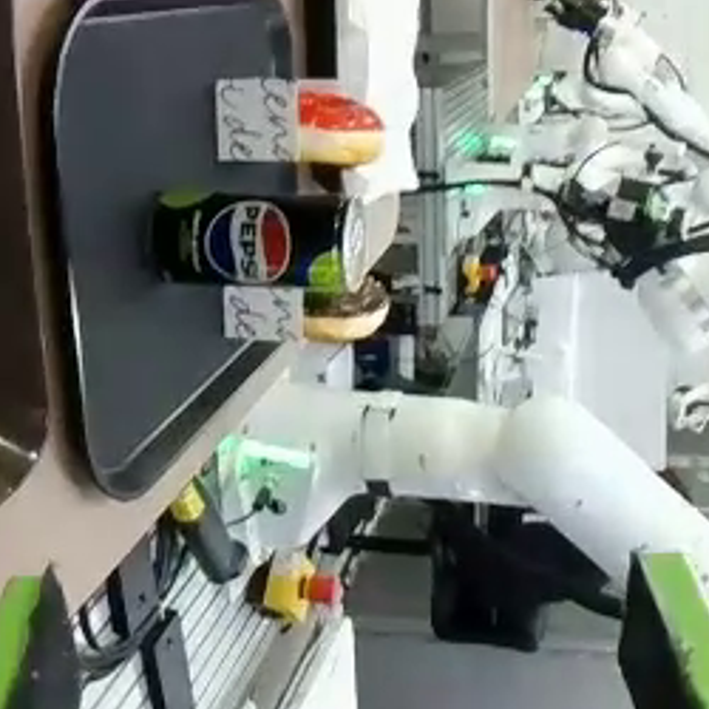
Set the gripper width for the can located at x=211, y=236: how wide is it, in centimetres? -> 4.5 centimetres
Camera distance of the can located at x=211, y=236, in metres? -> 0.541 metres
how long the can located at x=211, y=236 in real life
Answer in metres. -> 0.116 metres
